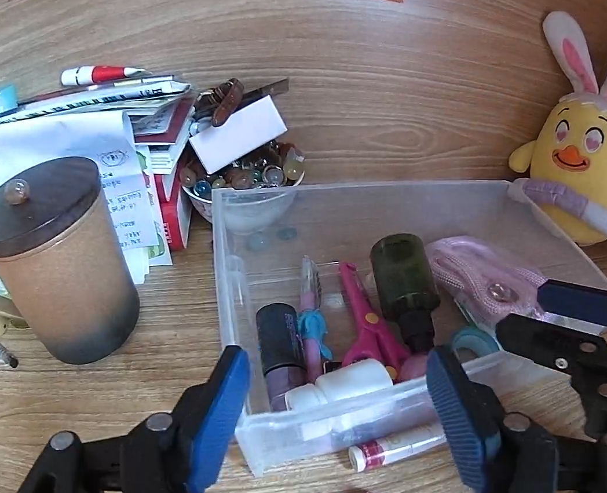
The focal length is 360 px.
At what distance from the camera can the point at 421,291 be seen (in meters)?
0.22

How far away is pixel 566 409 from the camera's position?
182mm

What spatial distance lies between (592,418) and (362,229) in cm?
21.6

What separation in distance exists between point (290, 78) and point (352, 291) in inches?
8.01

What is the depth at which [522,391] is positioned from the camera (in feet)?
0.65

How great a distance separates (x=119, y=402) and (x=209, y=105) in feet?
0.76

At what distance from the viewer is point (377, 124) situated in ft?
1.15

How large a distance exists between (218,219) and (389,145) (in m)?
0.24

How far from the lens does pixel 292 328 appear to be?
204 mm

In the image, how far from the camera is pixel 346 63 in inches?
12.04

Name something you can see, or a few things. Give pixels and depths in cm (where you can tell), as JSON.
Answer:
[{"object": "dark tube", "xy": [277, 345], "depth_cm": 19.6}, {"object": "clear plastic bin", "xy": [247, 287]}, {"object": "yellow plush chick", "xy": [591, 161], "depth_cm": 26.8}, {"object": "red-white tube", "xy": [395, 446], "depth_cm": 16.2}, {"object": "dark green bottle", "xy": [403, 276], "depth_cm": 22.7}, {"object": "white bottle", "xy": [340, 386], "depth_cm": 15.4}]

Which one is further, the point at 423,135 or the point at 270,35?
the point at 423,135

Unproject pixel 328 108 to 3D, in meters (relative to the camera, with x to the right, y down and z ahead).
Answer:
(0.023, -0.136, 0.332)

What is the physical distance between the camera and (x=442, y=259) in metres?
0.25

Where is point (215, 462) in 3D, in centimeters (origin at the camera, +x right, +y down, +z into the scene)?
(-2.4, 5.4, 7.7)

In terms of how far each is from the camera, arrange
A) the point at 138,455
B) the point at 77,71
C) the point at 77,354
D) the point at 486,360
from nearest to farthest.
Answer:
1. the point at 138,455
2. the point at 486,360
3. the point at 77,354
4. the point at 77,71

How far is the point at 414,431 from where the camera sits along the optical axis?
0.17 meters

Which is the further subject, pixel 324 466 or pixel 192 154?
pixel 192 154
